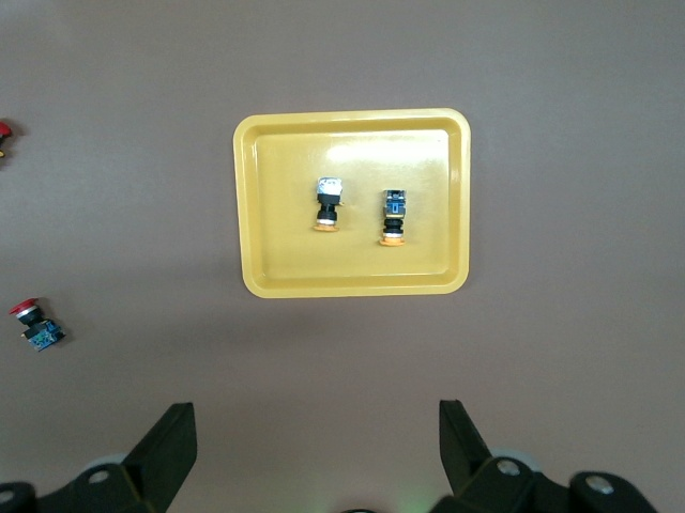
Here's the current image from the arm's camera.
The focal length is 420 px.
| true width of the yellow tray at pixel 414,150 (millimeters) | 333 |
